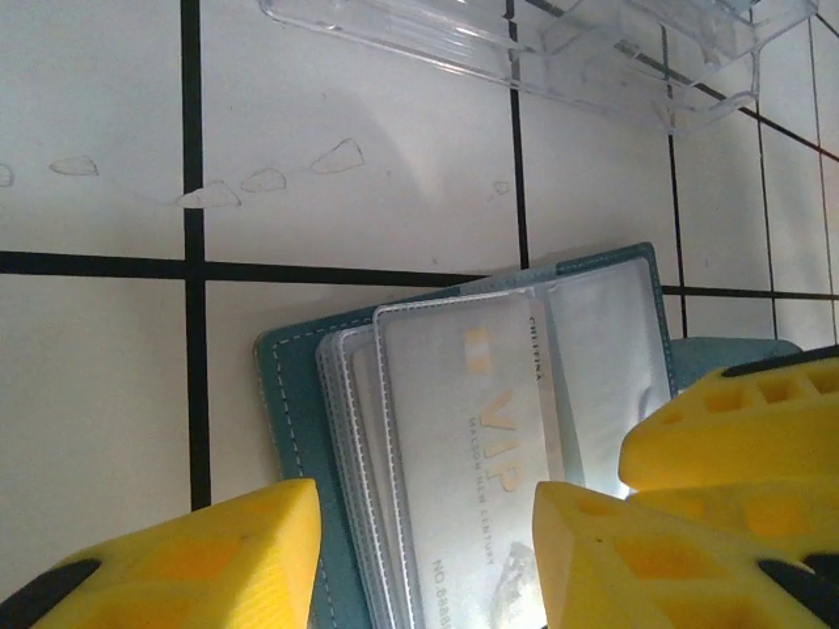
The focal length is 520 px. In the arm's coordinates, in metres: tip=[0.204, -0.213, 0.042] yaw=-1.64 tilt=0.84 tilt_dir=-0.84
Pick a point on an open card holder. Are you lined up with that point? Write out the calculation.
Open card holder: at (295, 434)
Going straight down, the gripper lands at: (345, 480)
Error right in the image: about -0.011 m
Error up in the image: about 0.010 m
Image right, in the arm's axes = (cos(yaw), sin(yaw)) = (cos(-1.64), sin(-1.64)) = (-0.069, -0.998)
Image up, in the arm's axes = (-sin(yaw), cos(yaw)) = (0.998, -0.069)
Move = error right * image right + error up * image up = -0.011 * (-0.069, -0.998) + 0.010 * (0.998, -0.069) = (0.011, 0.010) m
New position = tip + move = (0.204, -0.213) + (0.011, 0.010) = (0.215, -0.203) m
Length of the move = sqrt(0.011^2 + 0.010^2) = 0.015 m
Lined up (within 0.02 m)? 0.015 < 0.02, so yes
